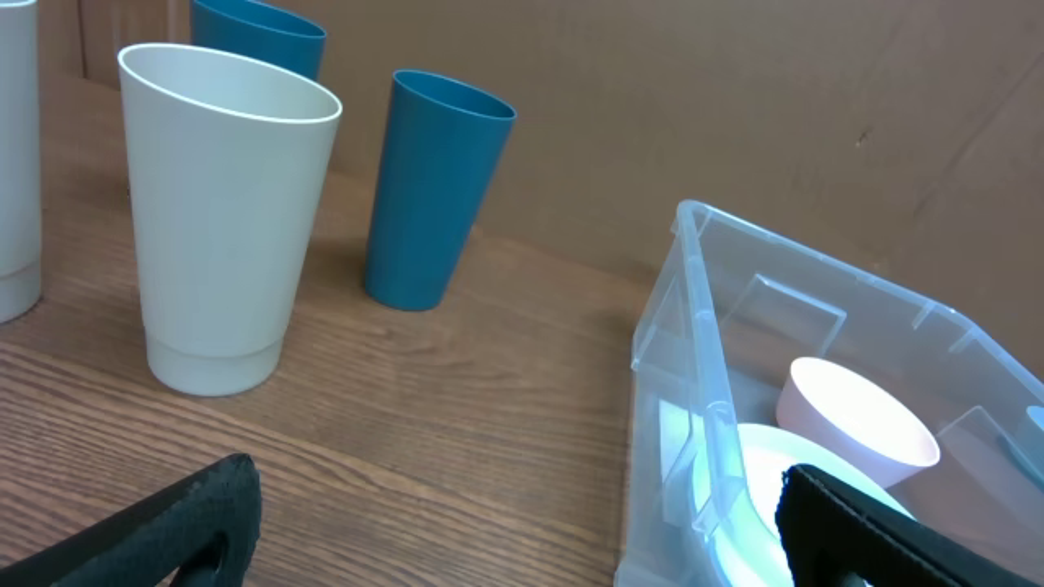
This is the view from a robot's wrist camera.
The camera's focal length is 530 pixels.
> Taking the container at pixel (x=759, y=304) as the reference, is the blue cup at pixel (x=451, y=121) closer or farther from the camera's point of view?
closer
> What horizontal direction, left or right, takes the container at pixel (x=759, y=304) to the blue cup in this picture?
left
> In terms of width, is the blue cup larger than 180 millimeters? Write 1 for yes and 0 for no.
0
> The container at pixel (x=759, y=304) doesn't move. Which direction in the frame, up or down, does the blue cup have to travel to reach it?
down
